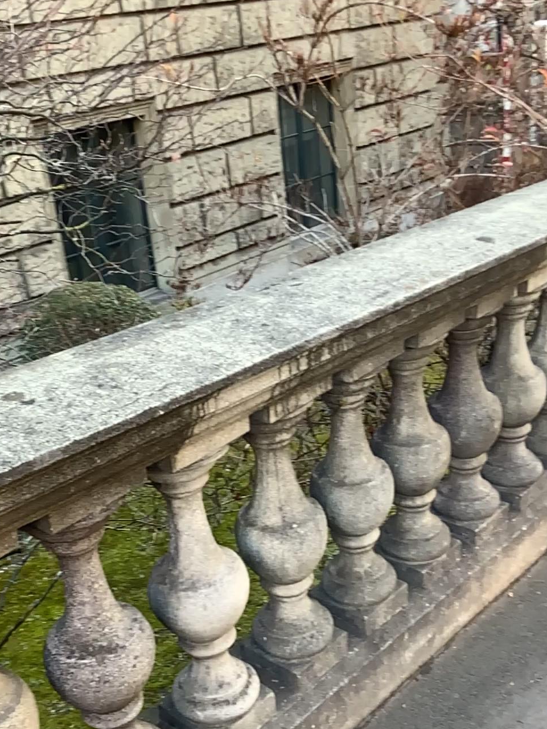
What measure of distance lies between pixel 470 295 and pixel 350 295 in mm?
450

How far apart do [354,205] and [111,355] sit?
5.73 feet

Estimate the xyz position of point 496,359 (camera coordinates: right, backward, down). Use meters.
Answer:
(0.63, -2.57, -0.01)

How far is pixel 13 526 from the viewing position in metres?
1.32

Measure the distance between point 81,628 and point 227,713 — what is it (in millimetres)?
467

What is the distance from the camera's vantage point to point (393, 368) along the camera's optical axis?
2.17 m

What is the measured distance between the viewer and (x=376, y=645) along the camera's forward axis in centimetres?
217

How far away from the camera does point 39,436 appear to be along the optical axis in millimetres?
1255

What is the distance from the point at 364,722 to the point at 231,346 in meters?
1.10

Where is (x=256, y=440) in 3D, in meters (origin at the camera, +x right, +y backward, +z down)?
(-0.03, -1.89, 0.16)

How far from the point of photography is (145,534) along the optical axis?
9.09 feet

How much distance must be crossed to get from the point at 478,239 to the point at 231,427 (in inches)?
34.0

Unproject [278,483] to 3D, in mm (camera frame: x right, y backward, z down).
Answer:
(10, -1944, 257)

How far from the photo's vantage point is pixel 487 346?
2.53 metres

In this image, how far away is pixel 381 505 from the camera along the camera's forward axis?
211 centimetres

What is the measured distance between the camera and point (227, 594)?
1.80 m

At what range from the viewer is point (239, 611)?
2004 millimetres
